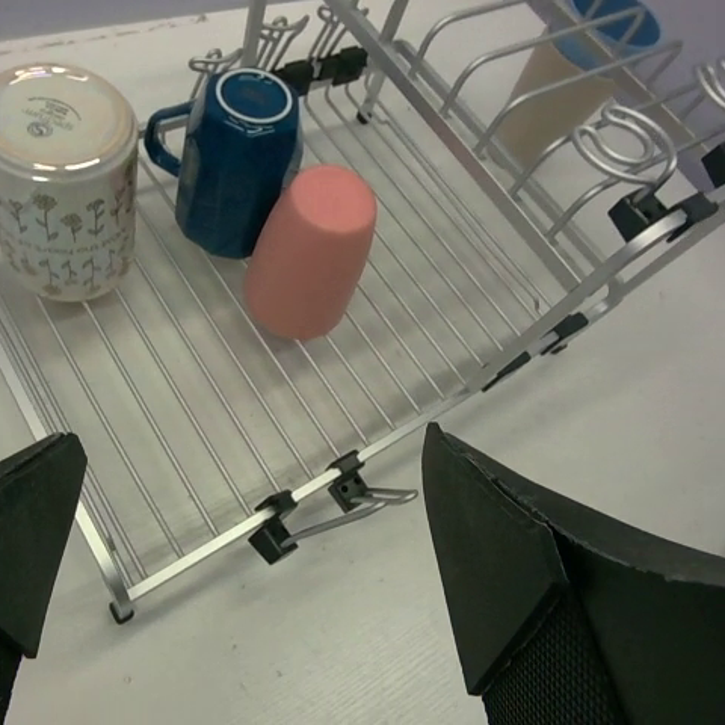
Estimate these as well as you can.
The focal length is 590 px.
Numbering them 1 and 2 from the left in this photo, which gets number 1, the pink tumbler or the cream mug near (52, 129)?
=> The cream mug.
Would a line sliding down from the top of the photo reach the pink tumbler before the cream mug near (52, 129)?
=> No.
In a mirrored copy of the camera image, which side of the cream mug near (52, 129) would the pink tumbler appear on: right or left?
=> Left.
Would the NumPy slice img[:, img.shape[1] // 2:] include the part of the dish rack near (213, 423)?
=> No.
If the goal is to get the dark blue mug near (240, 159) farther from the photo's vertical midline, should I tap its right or left side?
=> Right.
